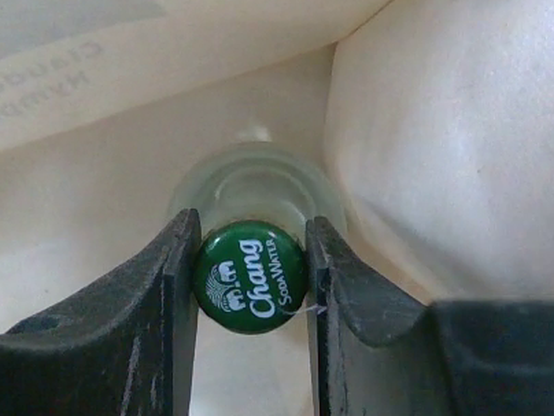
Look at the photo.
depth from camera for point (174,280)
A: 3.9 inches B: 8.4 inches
A

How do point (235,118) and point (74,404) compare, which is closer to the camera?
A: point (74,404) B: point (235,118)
A

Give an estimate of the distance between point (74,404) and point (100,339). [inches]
0.3 inches

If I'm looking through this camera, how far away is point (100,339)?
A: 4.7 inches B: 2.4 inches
B

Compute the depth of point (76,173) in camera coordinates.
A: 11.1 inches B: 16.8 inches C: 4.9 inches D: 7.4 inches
A

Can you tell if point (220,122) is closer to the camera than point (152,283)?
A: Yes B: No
B

